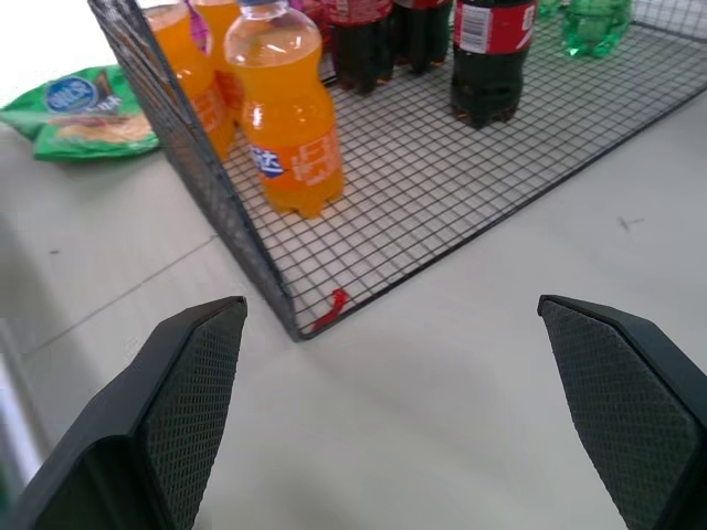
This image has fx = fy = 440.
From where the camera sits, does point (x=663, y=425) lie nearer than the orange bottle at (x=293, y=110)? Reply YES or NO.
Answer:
YES
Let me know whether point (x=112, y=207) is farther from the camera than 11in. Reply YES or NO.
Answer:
YES
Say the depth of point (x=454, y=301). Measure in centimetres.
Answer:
The depth is 25.9cm.
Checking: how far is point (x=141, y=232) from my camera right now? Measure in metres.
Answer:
It's roughly 0.343m from the lens.
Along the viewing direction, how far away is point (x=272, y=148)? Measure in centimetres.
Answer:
That's 27.7cm.
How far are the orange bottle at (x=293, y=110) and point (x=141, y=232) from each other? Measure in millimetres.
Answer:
Straight line: 167mm.
